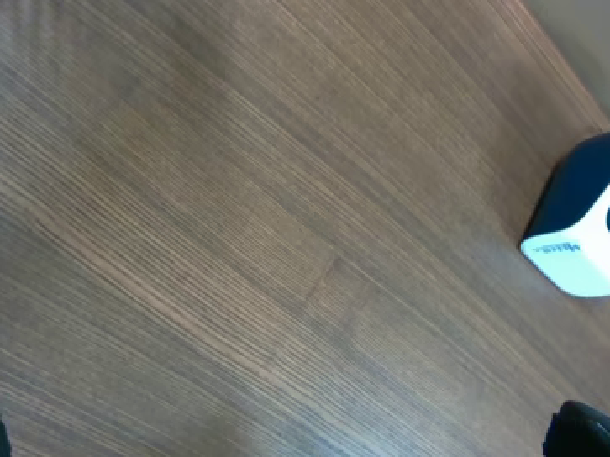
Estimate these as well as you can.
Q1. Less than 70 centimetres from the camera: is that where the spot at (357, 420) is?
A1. Yes

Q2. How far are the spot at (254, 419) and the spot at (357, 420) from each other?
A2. 7.6 centimetres

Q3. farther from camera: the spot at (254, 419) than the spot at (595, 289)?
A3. No

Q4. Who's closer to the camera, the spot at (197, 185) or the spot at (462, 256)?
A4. The spot at (197, 185)

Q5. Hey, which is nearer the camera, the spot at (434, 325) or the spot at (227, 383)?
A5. The spot at (227, 383)

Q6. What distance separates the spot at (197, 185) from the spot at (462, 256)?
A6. 21.3 centimetres

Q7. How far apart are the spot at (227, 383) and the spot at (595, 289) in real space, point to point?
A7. 30.5 centimetres

